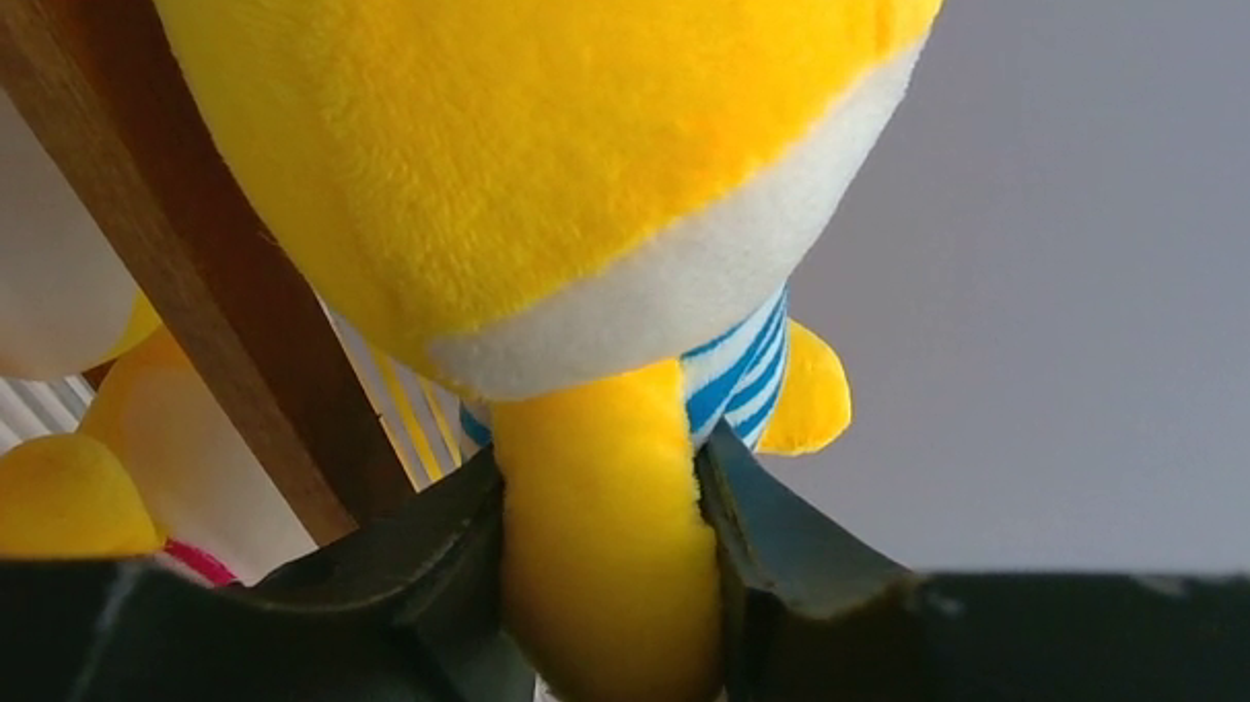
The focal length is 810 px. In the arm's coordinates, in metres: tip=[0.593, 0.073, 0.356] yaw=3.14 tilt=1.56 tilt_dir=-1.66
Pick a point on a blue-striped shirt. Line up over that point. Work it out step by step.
Blue-striped shirt: pixel (734, 375)
Spot straight below the gripper: (69, 444)
Error right in the image: about -0.022 m, ignoring height (the point only appears right of the landing spot because of the viewpoint)
Error up in the image: about -0.005 m, ignoring height (the point only appears above the landing spot because of the viewpoint)
Image right, in the arm's axes = (cos(yaw), sin(yaw)) = (cos(3.14), sin(3.14)) = (-1.000, 0.002)
Image up, in the arm's axes = (-sin(yaw), cos(yaw)) = (-0.002, -1.000)
Move = error right * image right + error up * image up = -0.022 * (-1.000, 0.002) + (-0.005) * (-0.002, -1.000) = (0.022, 0.005) m
Target = tip + move = (0.593, 0.073) + (0.022, 0.005) = (0.615, 0.078) m
Length of the move = sqrt(0.022^2 + 0.005^2) = 0.023 m
Lined up to begin with (within 0.02 m)? 0.023 >= 0.02, so no
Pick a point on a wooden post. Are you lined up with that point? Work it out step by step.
Wooden post: pixel (89, 73)
Spot straight below the gripper: (69, 444)
Error right in the image: about -0.089 m, ignoring height (the point only appears right of the landing spot because of the viewpoint)
Error up in the image: about -0.007 m, ignoring height (the point only appears above the landing spot because of the viewpoint)
Image right, in the arm's axes = (cos(yaw), sin(yaw)) = (cos(3.14), sin(3.14)) = (-1.000, 0.002)
Image up, in the arm's axes = (-sin(yaw), cos(yaw)) = (-0.002, -1.000)
Move = error right * image right + error up * image up = -0.089 * (-1.000, 0.002) + (-0.007) * (-0.002, -1.000) = (0.089, 0.007) m
Target = tip + move = (0.593, 0.073) + (0.089, 0.007) = (0.682, 0.080) m
Length of the move = sqrt(0.089^2 + 0.007^2) = 0.089 m
Lined up (within 0.02 m)? 0.089 >= 0.02, so no
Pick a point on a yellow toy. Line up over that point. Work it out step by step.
Yellow toy: pixel (546, 83)
Spot straight below the gripper: (69, 444)
Error right in the image: about -0.081 m, ignoring height (the point only appears right of the landing spot because of the viewpoint)
Error up in the image: about -0.006 m, ignoring height (the point only appears above the landing spot because of the viewpoint)
Image right, in the arm's axes = (cos(yaw), sin(yaw)) = (cos(3.14), sin(3.14)) = (-1.000, 0.002)
Image up, in the arm's axes = (-sin(yaw), cos(yaw)) = (-0.002, -1.000)
Move = error right * image right + error up * image up = -0.081 * (-1.000, 0.002) + (-0.006) * (-0.002, -1.000) = (0.081, 0.006) m
Target = tip + move = (0.593, 0.073) + (0.081, 0.006) = (0.674, 0.079) m
Length of the move = sqrt(0.081^2 + 0.006^2) = 0.081 m
Lined up to begin with (within 0.02 m)? 0.081 >= 0.02, so no
